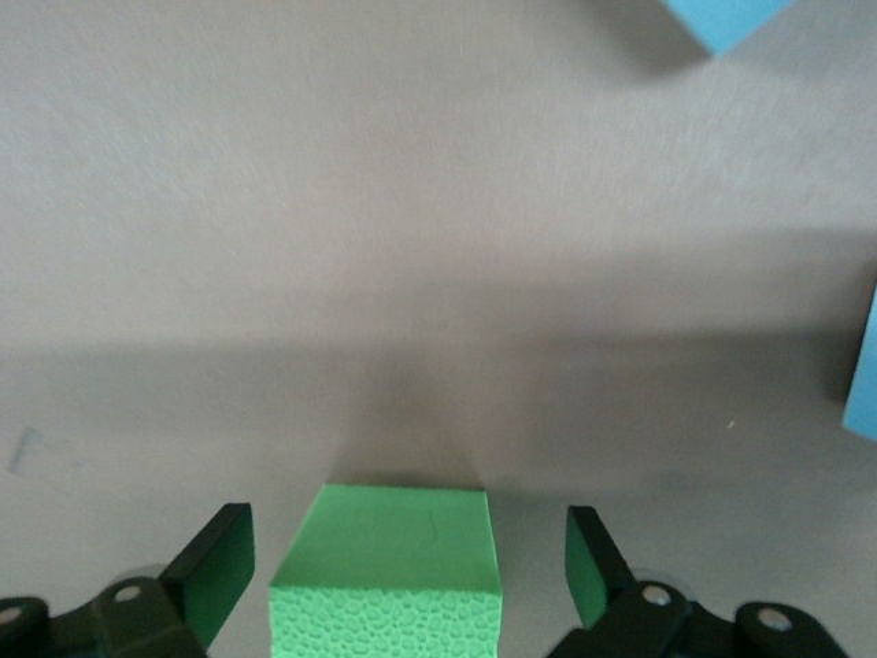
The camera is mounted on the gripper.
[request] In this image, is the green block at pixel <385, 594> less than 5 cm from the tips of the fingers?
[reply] Yes
